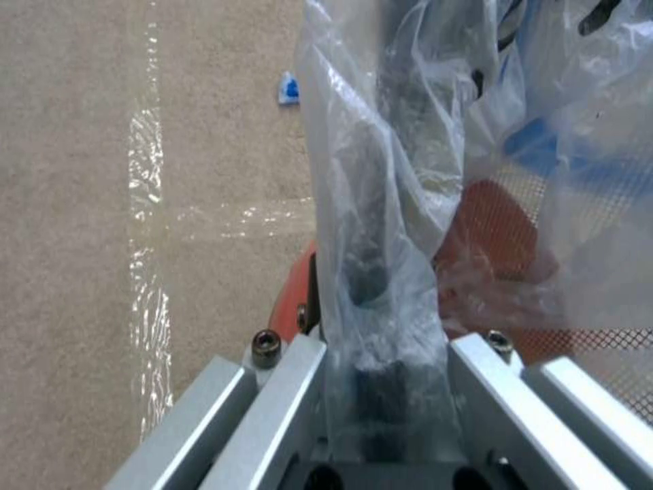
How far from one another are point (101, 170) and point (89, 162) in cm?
1.7

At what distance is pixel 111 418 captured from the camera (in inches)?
13.74

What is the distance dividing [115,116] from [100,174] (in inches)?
2.83

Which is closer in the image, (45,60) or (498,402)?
(498,402)

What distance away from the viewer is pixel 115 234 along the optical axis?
409 mm

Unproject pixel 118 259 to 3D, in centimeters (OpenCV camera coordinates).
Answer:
(-25.4, 1.5, 40.1)

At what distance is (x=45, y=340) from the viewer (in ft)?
1.162

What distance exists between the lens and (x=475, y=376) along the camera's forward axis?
78mm

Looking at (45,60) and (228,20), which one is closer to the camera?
(45,60)

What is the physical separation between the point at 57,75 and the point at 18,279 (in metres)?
0.223

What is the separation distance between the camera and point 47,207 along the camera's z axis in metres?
0.397

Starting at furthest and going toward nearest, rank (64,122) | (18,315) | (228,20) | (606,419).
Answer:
(228,20) > (64,122) > (18,315) > (606,419)

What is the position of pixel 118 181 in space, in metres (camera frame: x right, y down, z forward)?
(-0.273, -0.060, 0.431)

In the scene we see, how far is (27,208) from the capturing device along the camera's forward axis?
391mm

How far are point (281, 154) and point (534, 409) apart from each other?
48.0cm

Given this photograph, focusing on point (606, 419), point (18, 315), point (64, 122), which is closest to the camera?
point (606, 419)

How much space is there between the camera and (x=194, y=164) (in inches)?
18.48

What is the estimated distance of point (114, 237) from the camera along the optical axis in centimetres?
40.7

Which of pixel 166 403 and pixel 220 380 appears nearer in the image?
pixel 220 380

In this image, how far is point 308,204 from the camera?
499mm

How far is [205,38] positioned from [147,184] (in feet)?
0.739

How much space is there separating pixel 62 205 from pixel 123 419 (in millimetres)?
210

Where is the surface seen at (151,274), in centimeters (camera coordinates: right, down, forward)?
(-21.6, 2.9, 40.6)
